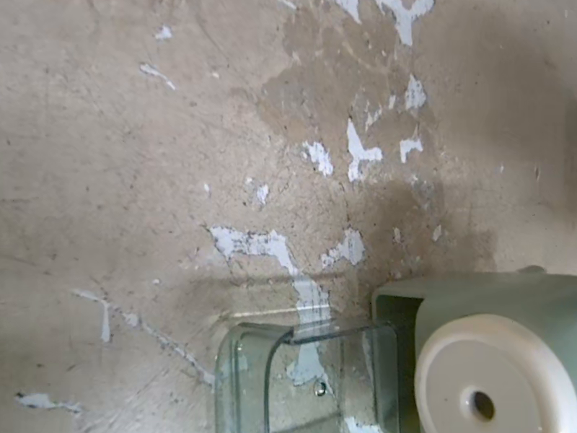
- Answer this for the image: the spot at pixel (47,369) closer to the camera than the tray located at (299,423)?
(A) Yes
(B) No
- A
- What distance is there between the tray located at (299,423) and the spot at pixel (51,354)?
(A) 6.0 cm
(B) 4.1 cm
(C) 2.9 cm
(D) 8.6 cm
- D
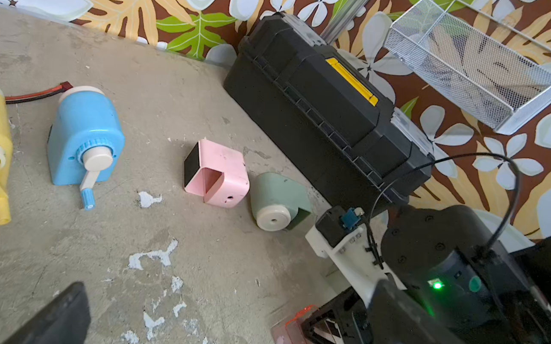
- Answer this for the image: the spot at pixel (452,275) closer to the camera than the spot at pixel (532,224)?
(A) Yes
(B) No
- A
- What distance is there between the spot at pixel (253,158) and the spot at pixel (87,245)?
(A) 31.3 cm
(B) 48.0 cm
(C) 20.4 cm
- A
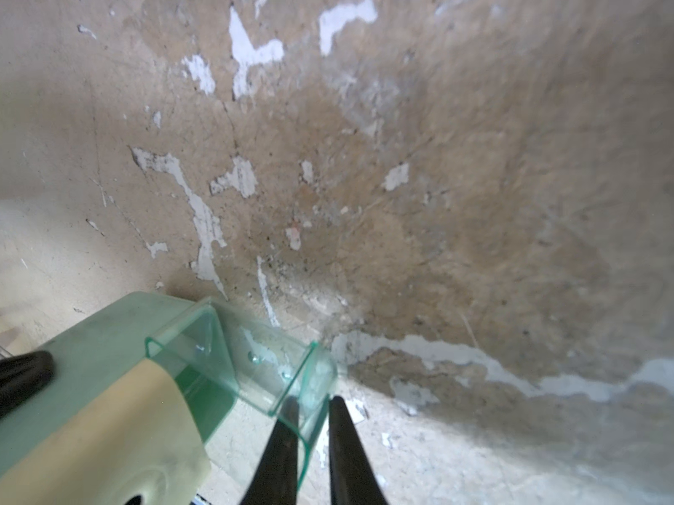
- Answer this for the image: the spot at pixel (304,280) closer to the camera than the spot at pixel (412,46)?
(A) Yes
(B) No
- B
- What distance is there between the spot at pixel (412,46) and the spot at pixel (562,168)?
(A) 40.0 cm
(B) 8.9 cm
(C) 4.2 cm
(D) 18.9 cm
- C
